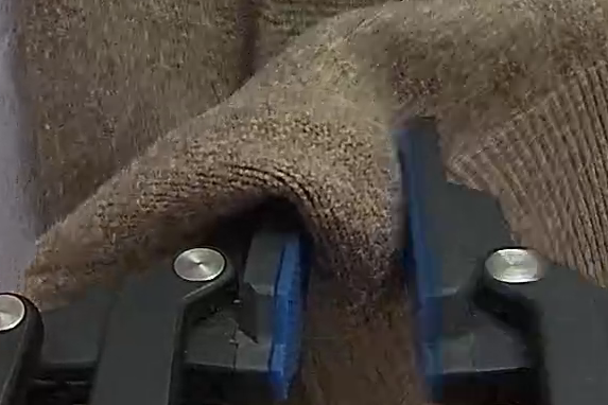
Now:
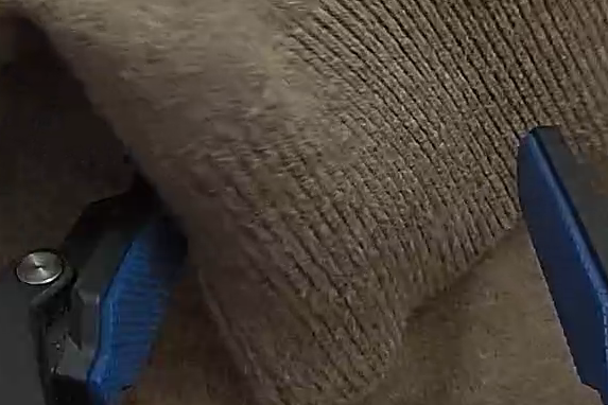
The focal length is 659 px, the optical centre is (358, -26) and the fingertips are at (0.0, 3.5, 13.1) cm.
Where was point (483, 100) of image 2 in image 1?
[569, 238]
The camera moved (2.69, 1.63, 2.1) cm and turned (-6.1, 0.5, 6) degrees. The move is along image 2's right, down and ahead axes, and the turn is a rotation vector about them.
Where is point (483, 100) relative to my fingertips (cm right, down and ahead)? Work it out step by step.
Same point in image 1: (569, 238)
Lens distortion: too large to triangulate
Estimated depth ≈ 13.8 cm
Right of the camera = (x − centre x) × depth / focal length = (483 − 358) × 13.8 / 659 = 2.6 cm
Down from the camera = (y − centre y) × depth / focal length = (100 − (-26)) × 13.8 / 659 = 2.6 cm
From the fingertips = (right, down, depth) − fingertips = (2.6, 2.6, 13.8) − (0.0, 3.5, 13.1) = (2.6, -0.9, 0.7) cm
Between the fingers? maybe
